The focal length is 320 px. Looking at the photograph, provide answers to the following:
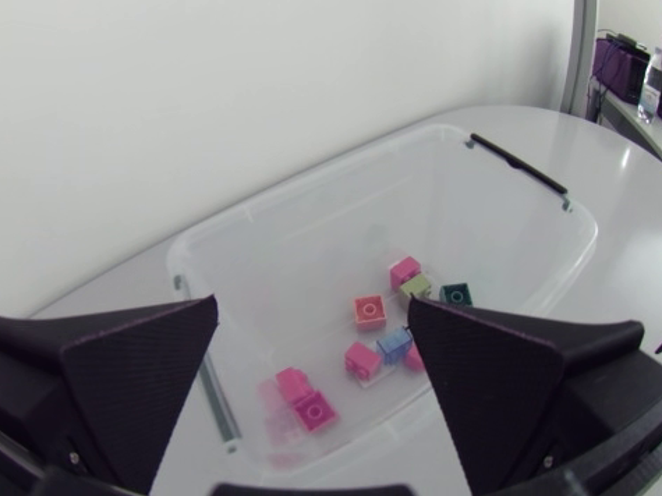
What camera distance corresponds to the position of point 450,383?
0.079 m

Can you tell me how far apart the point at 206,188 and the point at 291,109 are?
194mm

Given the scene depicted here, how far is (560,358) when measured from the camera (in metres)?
0.041

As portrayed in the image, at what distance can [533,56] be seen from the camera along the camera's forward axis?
2.582ft

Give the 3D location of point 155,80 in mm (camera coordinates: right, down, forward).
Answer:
(-237, -225, 336)

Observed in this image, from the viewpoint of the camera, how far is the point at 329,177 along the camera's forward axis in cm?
25.1

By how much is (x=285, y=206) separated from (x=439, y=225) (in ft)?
0.628

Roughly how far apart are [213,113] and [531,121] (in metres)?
0.710

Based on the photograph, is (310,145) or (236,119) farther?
(310,145)

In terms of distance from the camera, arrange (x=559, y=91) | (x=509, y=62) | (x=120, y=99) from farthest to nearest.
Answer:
(x=559, y=91), (x=509, y=62), (x=120, y=99)

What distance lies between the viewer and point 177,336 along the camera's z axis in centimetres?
7.7

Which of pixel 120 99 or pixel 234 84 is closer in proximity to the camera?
pixel 120 99

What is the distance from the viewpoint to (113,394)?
0.049 meters

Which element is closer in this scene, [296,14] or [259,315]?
[259,315]

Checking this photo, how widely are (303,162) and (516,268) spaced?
413 mm

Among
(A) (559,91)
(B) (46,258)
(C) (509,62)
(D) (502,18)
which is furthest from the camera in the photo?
(A) (559,91)

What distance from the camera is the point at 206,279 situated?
0.774ft

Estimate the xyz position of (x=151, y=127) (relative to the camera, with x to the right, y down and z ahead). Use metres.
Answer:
(-0.255, -0.168, 0.373)

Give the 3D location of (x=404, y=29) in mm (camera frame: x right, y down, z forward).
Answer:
(151, -417, 495)

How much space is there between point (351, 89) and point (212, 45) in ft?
0.879

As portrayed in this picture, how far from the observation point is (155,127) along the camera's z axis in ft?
1.238

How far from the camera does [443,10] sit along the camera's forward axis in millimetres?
507

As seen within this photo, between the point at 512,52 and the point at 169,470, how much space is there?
3.932 ft
